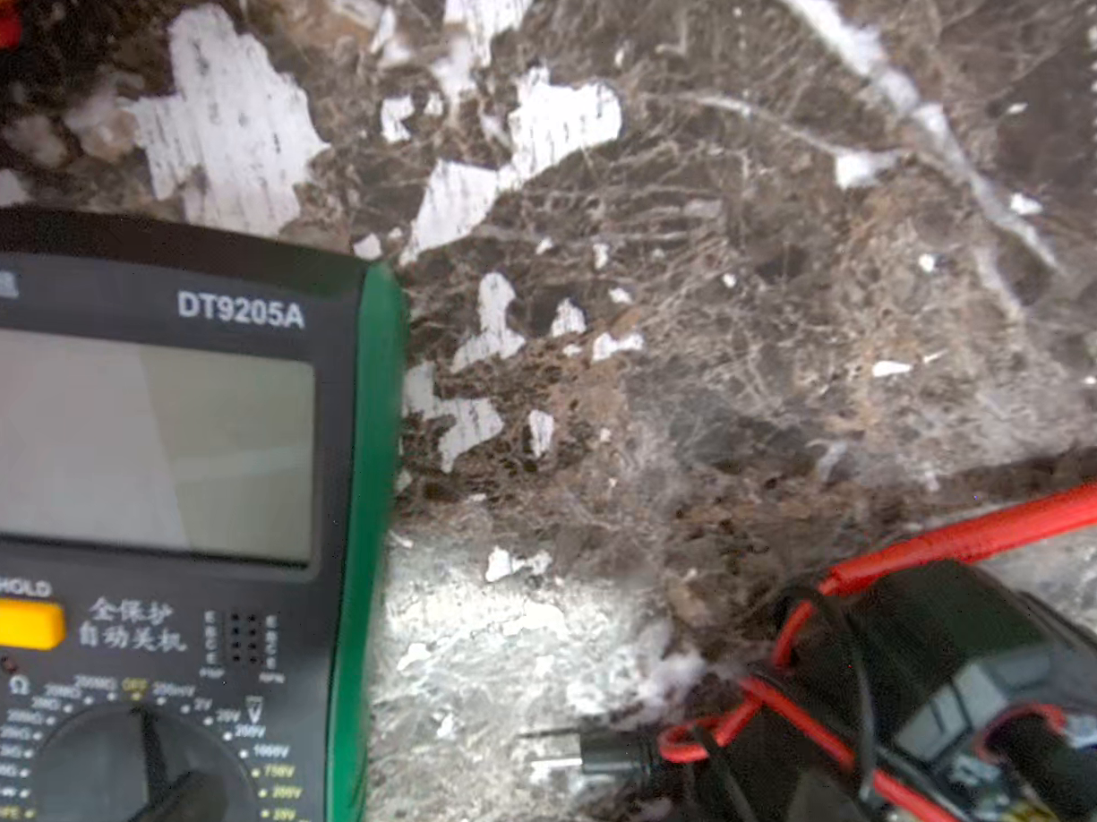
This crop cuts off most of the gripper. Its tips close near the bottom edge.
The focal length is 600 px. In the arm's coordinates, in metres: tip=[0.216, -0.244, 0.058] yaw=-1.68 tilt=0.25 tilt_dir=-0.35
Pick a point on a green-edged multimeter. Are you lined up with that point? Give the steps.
Green-edged multimeter: pixel (144, 380)
Where the gripper would land: (492, 644)
Error right in the image ~ -0.058 m
Error up in the image ~ 0.062 m
Image right, in the arm's axes = (cos(yaw), sin(yaw)) = (cos(-1.68), sin(-1.68)) = (-0.109, -0.994)
Image up, in the arm's axes = (-sin(yaw), cos(yaw)) = (0.994, -0.109)
Move = error right * image right + error up * image up = -0.058 * (-0.109, -0.994) + 0.062 * (0.994, -0.109) = (0.068, 0.051) m
New position = tip + move = (0.216, -0.244) + (0.068, 0.051) = (0.284, -0.193) m
Distance to move = sqrt(0.068**2 + 0.051**2) = 0.085 m
Lined up (within 0.02 m)? 0.085 >= 0.02, so no
